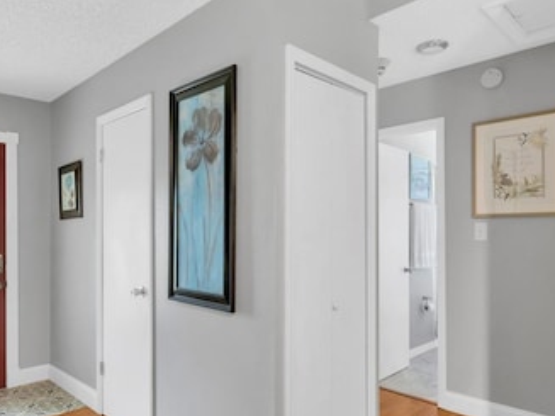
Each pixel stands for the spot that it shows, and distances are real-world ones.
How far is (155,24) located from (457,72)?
2.06 metres

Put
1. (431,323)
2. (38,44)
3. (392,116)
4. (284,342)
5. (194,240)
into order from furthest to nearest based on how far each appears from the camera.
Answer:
(431,323), (392,116), (38,44), (194,240), (284,342)

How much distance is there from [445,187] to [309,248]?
1.63m

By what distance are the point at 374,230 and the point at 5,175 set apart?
2975 mm

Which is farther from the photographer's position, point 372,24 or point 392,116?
point 392,116

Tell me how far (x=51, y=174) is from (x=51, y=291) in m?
1.00

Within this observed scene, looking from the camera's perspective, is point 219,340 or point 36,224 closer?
point 219,340

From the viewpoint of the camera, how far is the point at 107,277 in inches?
124

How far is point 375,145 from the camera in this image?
261 centimetres

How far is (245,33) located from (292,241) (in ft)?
3.21

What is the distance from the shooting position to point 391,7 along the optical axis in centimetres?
253

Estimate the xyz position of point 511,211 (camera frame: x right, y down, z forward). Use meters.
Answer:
(1.48, 0.03, 3.11)

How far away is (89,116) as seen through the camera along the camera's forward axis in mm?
3462

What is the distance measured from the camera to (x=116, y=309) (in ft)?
10.0

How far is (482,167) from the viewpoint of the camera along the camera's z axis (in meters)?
3.24

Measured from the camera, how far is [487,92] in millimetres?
3271

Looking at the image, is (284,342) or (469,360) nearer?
(284,342)

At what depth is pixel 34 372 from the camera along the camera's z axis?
3788 mm

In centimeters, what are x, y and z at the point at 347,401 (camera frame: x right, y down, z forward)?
(35, 99, 240)

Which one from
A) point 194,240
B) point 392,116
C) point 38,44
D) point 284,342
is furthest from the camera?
point 392,116

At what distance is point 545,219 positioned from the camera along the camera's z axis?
2986 mm

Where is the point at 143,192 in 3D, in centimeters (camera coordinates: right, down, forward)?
(-81, -9, 281)

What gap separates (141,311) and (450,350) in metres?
2.13
